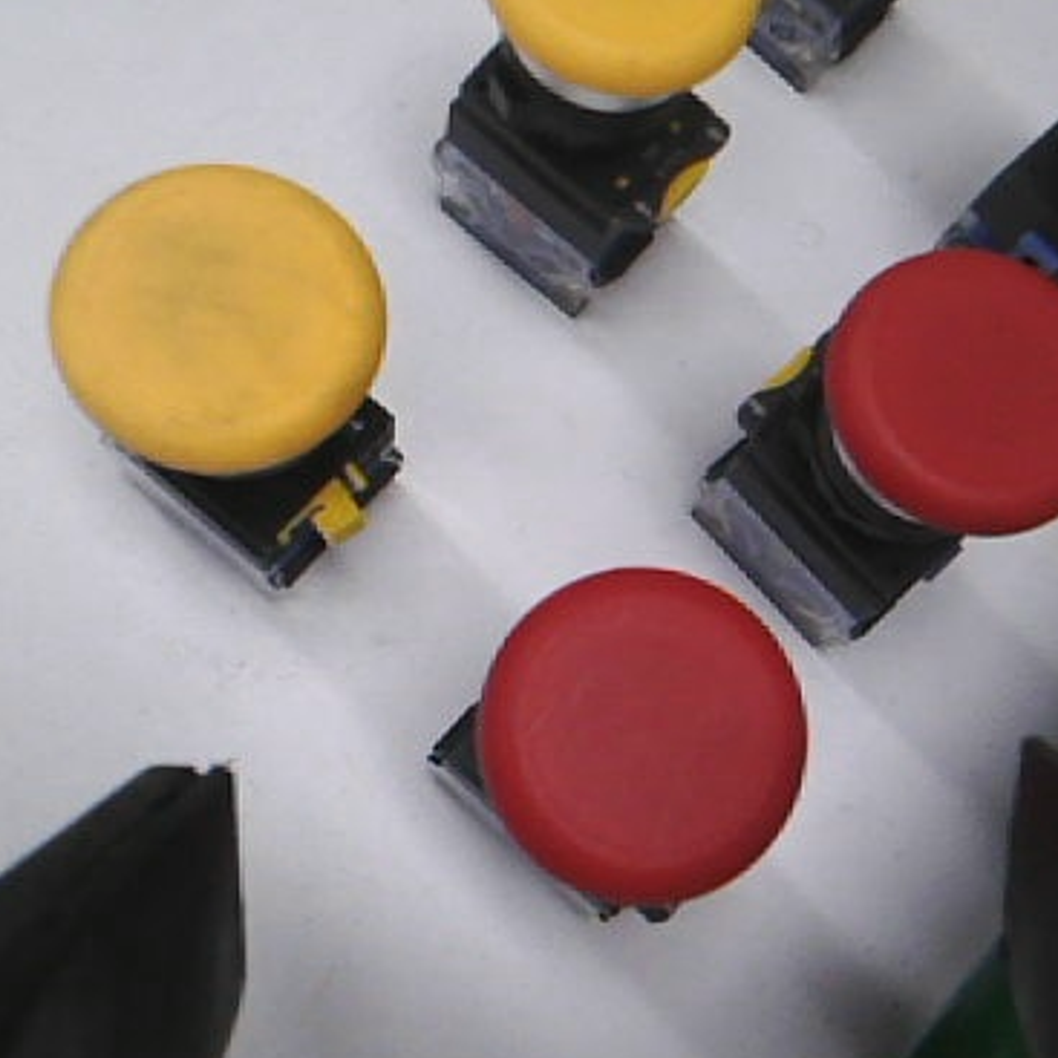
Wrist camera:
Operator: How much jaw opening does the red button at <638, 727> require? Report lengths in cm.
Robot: 3.8 cm
